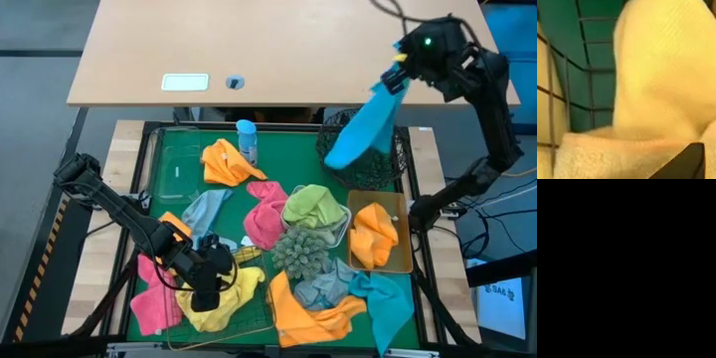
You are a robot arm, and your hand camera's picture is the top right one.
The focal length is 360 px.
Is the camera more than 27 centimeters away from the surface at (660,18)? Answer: no
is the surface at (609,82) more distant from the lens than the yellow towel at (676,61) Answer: yes
